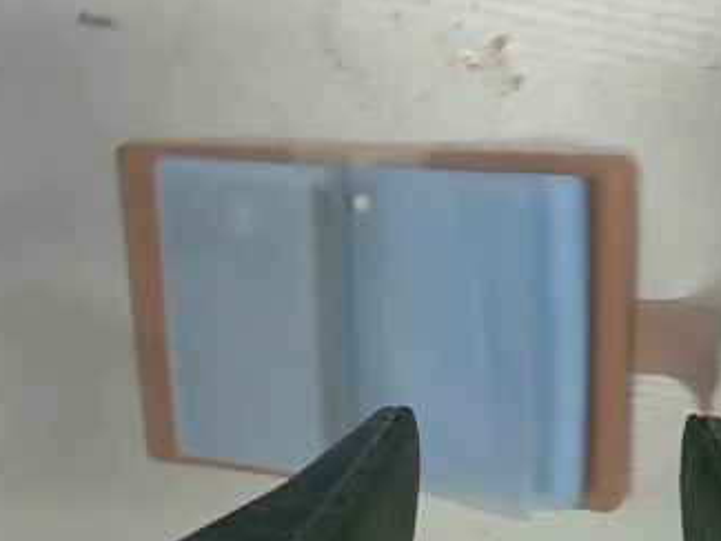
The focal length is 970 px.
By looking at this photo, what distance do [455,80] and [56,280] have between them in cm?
15.3

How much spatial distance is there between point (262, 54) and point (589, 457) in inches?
6.00

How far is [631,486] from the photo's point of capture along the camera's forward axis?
27.5 cm

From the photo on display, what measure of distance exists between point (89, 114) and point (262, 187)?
61 millimetres

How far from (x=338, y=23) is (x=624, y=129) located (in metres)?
0.087

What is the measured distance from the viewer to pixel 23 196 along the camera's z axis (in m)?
0.341

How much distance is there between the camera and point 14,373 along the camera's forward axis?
0.358m

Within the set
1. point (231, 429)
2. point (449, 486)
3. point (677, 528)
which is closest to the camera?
point (677, 528)

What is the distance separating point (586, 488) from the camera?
28.1 cm

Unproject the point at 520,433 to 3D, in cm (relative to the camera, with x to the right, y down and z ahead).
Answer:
(4.8, 4.9, 28.6)

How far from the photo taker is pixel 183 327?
326mm

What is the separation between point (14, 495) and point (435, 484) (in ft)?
0.528

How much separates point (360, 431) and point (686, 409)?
0.529 feet

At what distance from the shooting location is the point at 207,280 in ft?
1.047

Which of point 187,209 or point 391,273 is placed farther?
point 187,209

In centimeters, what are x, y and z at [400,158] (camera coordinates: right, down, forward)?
(1.2, -3.2, 28.4)

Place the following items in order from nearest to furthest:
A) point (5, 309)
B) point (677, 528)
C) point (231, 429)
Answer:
point (677, 528) → point (231, 429) → point (5, 309)

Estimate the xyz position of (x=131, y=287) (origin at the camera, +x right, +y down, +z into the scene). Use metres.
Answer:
(-0.071, 0.006, 0.331)

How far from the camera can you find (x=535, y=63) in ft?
0.861

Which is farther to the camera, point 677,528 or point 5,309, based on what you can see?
point 5,309

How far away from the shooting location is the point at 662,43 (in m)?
0.248

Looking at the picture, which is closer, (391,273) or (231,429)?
(391,273)

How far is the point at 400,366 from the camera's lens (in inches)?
11.73
